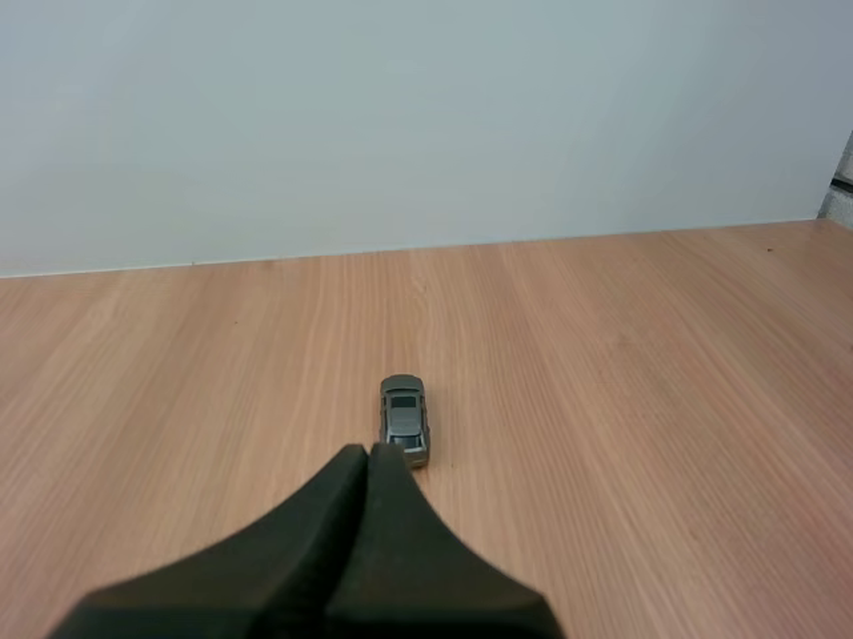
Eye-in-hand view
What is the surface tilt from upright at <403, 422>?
87°
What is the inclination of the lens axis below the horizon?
34°
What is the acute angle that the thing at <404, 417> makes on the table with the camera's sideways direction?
84°
